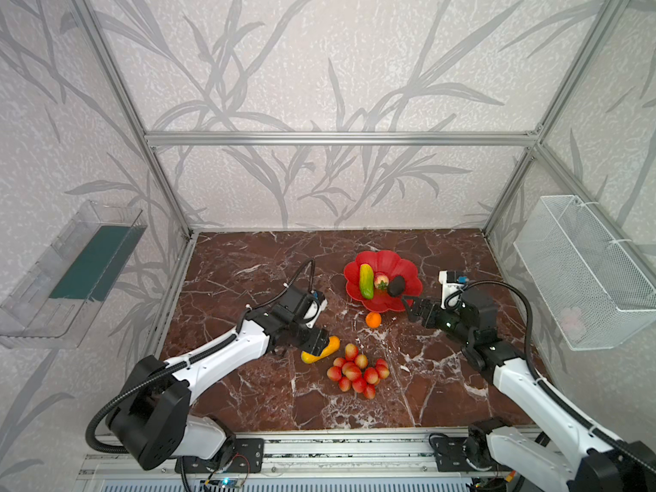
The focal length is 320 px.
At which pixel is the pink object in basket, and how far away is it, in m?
(571, 321), 0.749 m
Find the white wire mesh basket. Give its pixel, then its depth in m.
(595, 292), 0.645 m
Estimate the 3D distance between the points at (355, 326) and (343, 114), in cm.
63.9
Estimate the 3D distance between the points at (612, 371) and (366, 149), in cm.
87.1
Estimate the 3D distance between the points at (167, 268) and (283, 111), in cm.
68.7
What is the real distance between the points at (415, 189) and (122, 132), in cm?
94.3
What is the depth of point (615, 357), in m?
0.739
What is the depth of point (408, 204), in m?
1.199
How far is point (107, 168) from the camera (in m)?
0.832
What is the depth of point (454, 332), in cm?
69.8
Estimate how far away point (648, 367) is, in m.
0.671
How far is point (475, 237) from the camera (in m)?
1.231
